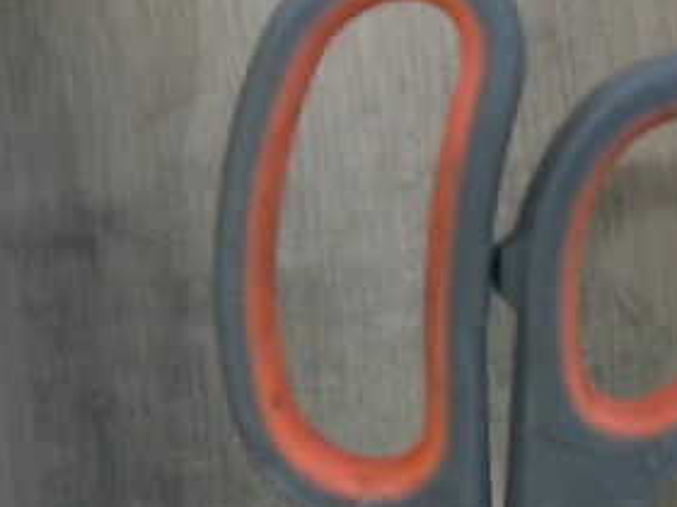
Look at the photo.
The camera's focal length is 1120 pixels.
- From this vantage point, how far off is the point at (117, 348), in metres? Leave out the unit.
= 0.226
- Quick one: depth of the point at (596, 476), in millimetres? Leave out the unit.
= 139
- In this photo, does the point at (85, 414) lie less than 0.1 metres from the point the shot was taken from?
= No.
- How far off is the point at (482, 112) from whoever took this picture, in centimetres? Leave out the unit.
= 13.6
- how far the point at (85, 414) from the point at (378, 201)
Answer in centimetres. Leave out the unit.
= 7.3
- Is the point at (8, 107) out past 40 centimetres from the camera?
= No.
